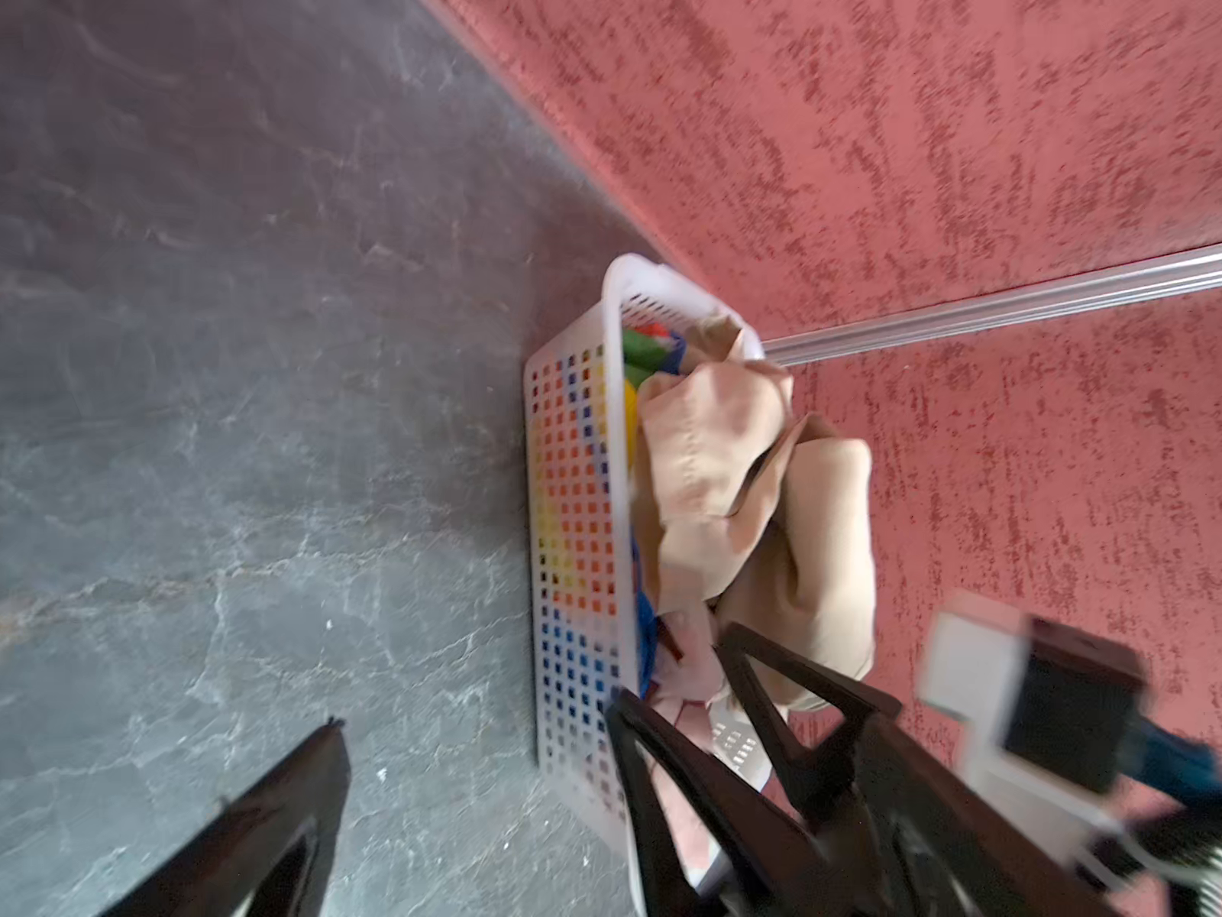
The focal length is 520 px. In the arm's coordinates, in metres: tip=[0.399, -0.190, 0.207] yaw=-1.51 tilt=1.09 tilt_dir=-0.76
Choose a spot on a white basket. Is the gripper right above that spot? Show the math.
White basket: pixel (586, 641)
Where the gripper would land: (196, 647)
Offset right in the picture ≈ 0.170 m
Offset up in the picture ≈ -0.013 m
Picture right, in the arm's axes = (cos(yaw), sin(yaw)) = (cos(-1.51), sin(-1.51)) = (0.061, -0.998)
Picture up, in the arm's axes = (-sin(yaw), cos(yaw)) = (0.998, 0.061)
Move = offset right · picture right + offset up · picture up = 0.170 · (0.061, -0.998) + (-0.013) · (0.998, 0.061) = (-0.003, -0.170) m
New position = tip + move = (0.399, -0.190) + (-0.003, -0.170) = (0.396, -0.360) m
Length of the move = √((-0.003)² + (-0.170)²) = 0.170 m
Lined up (within 0.02 m)? 0.170 ≥ 0.02, so no
